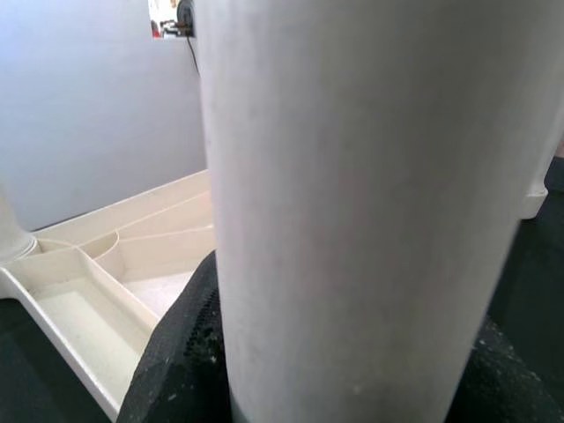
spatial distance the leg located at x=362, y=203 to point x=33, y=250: 0.345 meters
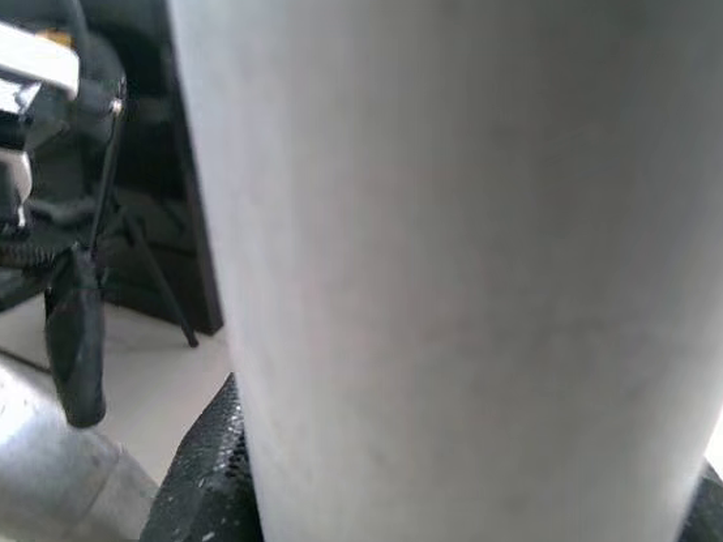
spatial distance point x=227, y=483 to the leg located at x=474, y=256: 0.041 meters
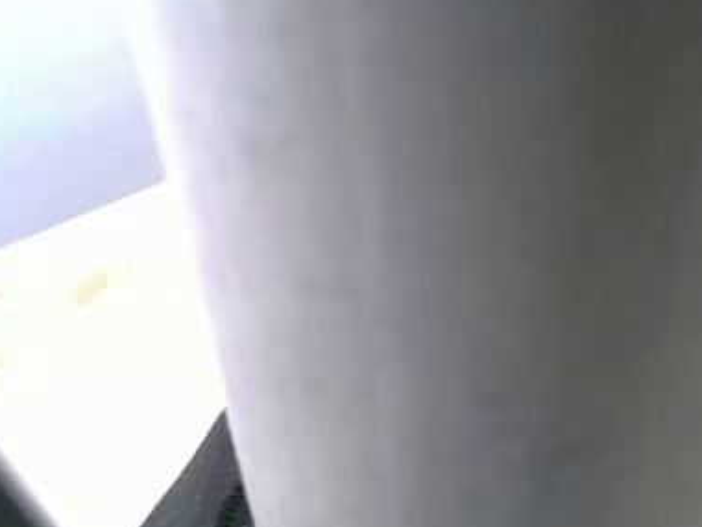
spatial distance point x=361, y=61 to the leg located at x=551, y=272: 0.018 meters
